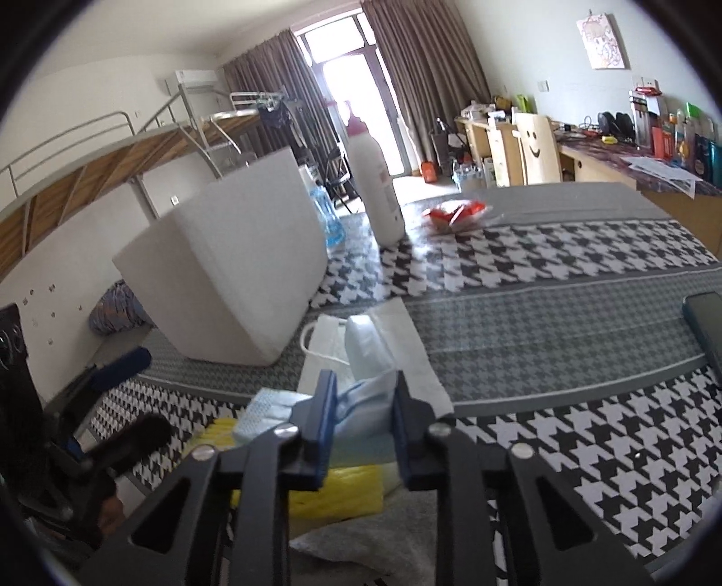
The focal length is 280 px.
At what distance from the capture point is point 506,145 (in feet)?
4.231

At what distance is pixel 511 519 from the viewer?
0.047 metres

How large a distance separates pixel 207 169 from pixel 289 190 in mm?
3393

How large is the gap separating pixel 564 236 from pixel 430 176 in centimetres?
317.6

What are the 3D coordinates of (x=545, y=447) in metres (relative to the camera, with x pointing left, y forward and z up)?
(-0.101, 0.113, -0.077)

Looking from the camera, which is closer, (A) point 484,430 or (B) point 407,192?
(A) point 484,430

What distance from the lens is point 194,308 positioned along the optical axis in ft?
0.689

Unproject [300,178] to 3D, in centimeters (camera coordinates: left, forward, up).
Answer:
(6.9, 28.4, 14.5)

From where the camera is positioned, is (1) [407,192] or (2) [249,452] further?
(1) [407,192]

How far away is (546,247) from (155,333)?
0.613 metres

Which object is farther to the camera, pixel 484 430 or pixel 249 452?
pixel 484 430

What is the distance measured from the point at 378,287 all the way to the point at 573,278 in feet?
0.647

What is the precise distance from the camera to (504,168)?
146.1 cm

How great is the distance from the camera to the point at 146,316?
3.676ft

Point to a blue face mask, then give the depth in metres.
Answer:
[366, 401], 0.107 metres

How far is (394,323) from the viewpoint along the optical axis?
0.216 meters

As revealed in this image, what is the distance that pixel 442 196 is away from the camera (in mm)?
443

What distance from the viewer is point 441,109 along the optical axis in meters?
2.728
